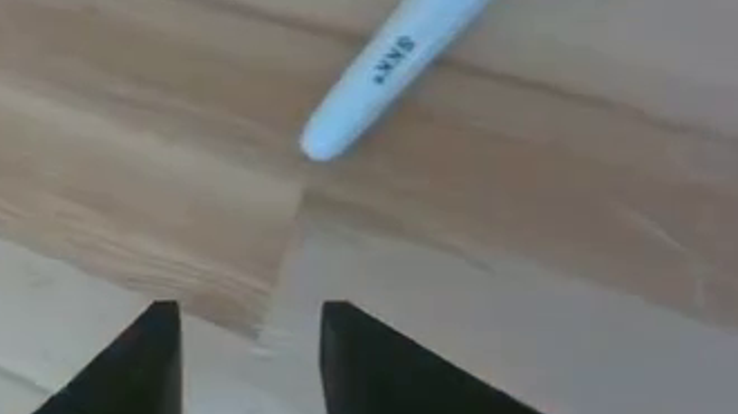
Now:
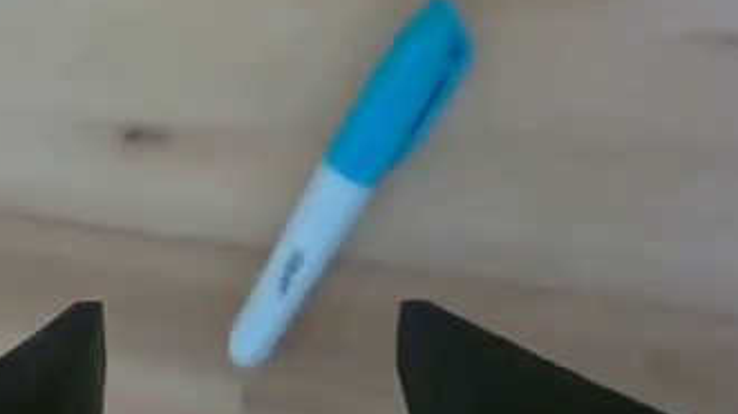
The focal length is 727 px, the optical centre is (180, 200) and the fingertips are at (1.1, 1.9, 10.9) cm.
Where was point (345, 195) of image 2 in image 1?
out of view
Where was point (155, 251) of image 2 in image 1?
[234, 22]
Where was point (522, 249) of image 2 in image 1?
[658, 74]
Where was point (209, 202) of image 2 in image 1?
out of view
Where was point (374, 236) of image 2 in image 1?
[488, 36]
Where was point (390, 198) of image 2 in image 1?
out of view
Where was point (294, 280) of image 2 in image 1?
[395, 70]
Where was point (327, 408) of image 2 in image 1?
[395, 220]
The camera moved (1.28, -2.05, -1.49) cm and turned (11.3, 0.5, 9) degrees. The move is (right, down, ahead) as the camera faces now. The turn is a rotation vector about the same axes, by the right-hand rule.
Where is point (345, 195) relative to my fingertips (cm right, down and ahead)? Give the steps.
In image 1: out of view, so can't triangulate
Estimated depth ~ 15.0 cm
Right of the camera = (x - centre x) * depth / focal length = (345 - 180) * 15.0 / 727 = 3.4 cm
Down from the camera = (y - centre y) * depth / focal length = (195 - 200) * 15.0 / 727 = -0.1 cm
Offset = (right, down, depth) - fingertips = (3.4, -0.1, 15.0) - (1.1, 1.9, 10.9) = (2.3, -2.0, 4.1) cm
Between the fingers? no
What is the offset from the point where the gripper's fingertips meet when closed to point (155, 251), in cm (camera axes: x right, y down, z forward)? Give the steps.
In image 1: (234, 22)
Lens distortion: small
Corrected for the turn = (234, 22) rotated by (-11.3, -0.5, -9) degrees = (210, 163)
Shift in y = 163 - 251 = -88 px
Pixels from centre = 163 - 200 = -37 px
Depth = (focal length * move down - pixels from centre * move ahead) / shift = (727 * (-2.05) - (-37) * (-1.49)) / (-88) = (-1490.35 - 55.13) / (-88) = -1545.48 / (-88) = 17.6 cm
Right of the camera = (x - centre x) * depth / focal length = (155 - 180) * 17.6 / 727 = -0.6 cm
Down from the camera = (y - centre y) * depth / focal length = (251 - 200) * 17.6 / 727 = 1.2 cm
Offset = (right, down, depth) - fingertips = (-0.6, 1.2, 17.6) - (1.1, 1.9, 10.9) = (-1.7, -0.7, 6.7) cm
Between the fingers? no
